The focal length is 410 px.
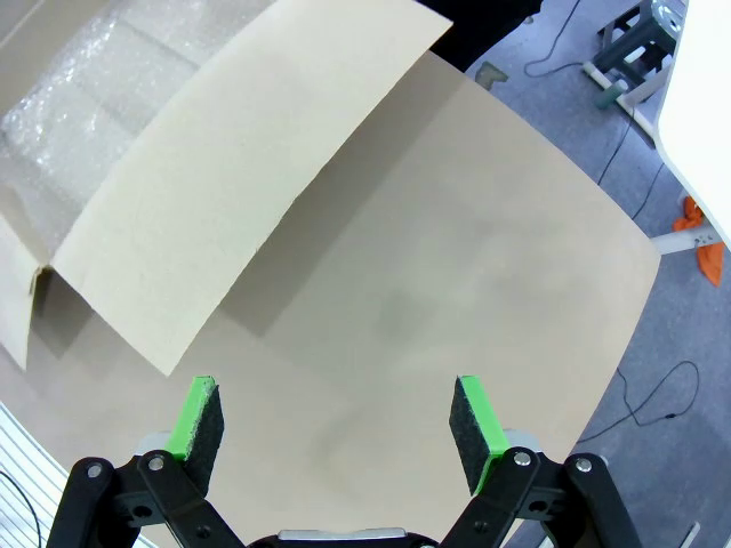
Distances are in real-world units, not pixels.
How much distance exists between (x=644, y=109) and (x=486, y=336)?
5.728ft

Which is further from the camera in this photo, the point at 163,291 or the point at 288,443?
the point at 288,443

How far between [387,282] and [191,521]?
31.6 cm

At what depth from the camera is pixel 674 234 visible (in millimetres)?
692

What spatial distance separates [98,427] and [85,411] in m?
0.02

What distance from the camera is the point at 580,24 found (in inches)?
58.68

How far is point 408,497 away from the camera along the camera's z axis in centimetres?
35.7

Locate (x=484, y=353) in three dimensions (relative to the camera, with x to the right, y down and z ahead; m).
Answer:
(0.113, 0.068, 0.379)

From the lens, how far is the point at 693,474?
136.3cm

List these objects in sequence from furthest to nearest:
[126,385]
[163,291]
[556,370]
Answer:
[556,370] → [126,385] → [163,291]

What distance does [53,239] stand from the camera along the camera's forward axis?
1.061 feet

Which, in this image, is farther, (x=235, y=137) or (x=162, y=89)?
(x=162, y=89)

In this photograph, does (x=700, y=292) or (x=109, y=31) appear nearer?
(x=109, y=31)

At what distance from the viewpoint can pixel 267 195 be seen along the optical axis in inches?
10.70

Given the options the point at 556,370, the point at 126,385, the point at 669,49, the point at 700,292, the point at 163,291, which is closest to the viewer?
the point at 163,291

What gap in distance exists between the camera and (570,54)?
1.44 m

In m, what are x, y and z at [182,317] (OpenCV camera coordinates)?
(-0.122, 0.024, 0.256)

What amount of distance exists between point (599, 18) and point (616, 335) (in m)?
1.98

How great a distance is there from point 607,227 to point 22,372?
0.66 meters

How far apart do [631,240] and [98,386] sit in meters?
0.60

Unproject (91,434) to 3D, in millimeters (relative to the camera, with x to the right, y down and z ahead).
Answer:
(-271, 151, 325)

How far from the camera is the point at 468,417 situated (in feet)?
0.37

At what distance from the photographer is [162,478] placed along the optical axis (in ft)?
0.25
